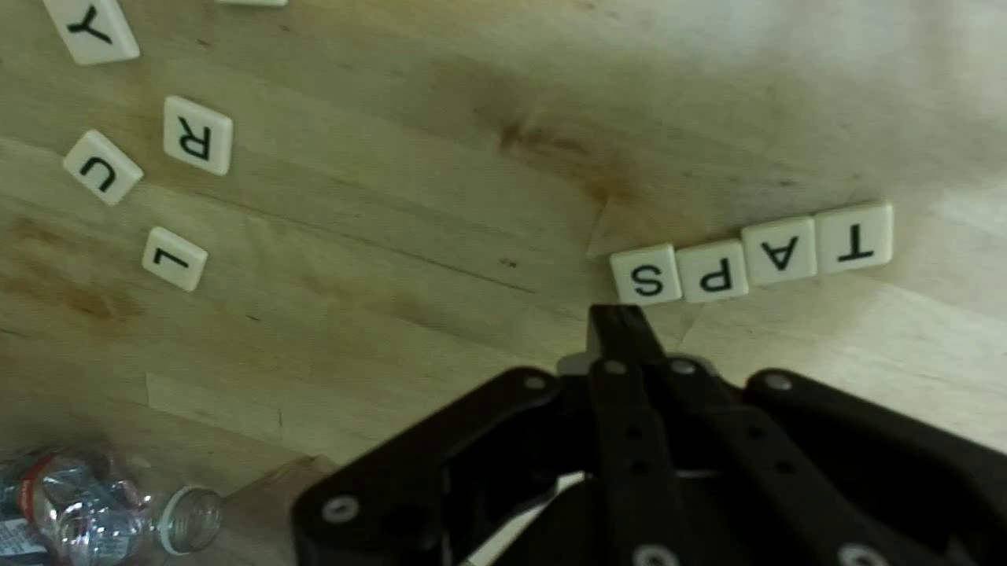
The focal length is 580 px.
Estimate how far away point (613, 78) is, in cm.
14.8
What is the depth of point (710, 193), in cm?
16.1
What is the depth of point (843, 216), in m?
0.157
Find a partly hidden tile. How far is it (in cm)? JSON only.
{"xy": [645, 270], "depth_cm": 17.7}
